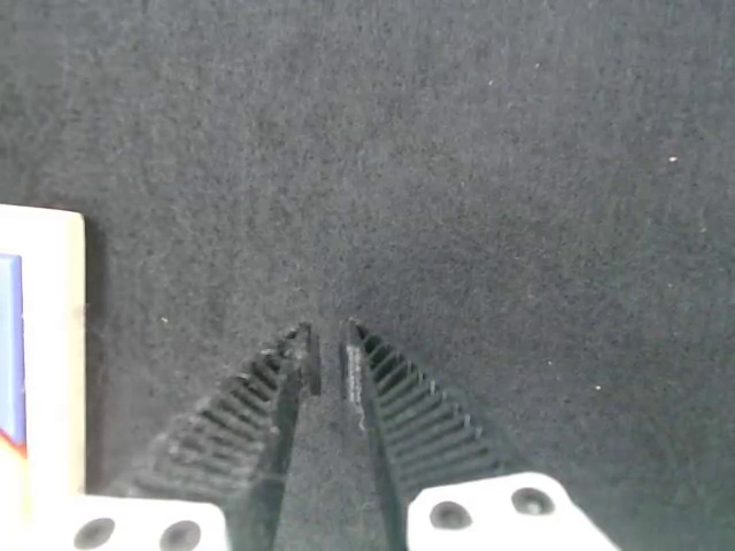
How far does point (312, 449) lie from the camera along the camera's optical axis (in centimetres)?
14.1

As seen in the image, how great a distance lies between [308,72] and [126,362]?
0.087m

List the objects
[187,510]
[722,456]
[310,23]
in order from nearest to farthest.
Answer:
1. [187,510]
2. [310,23]
3. [722,456]

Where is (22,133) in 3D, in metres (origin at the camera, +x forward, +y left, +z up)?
(0.127, 0.082, 0.032)

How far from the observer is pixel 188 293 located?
13.4cm

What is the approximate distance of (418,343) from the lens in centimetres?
13.7

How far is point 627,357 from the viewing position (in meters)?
0.138

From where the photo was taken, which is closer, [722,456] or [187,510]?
[187,510]

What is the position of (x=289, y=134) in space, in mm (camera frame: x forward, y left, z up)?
(128, 17, 33)

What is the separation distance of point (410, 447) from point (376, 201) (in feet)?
0.211

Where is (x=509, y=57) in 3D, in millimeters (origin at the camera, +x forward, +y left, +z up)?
(126, -36, 50)

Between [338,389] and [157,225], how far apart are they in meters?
0.063

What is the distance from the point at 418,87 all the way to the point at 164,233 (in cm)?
7.2

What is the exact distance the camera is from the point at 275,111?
0.417 feet

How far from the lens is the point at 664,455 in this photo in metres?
0.143

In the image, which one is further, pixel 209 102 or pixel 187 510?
pixel 209 102

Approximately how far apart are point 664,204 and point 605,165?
0.72 inches

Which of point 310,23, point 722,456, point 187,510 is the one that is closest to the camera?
point 187,510

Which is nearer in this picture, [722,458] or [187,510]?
[187,510]

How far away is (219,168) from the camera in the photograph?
5.08 inches

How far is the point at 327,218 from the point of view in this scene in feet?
0.431

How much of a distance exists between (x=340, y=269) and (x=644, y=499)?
10.7cm

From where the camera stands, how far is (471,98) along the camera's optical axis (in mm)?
127
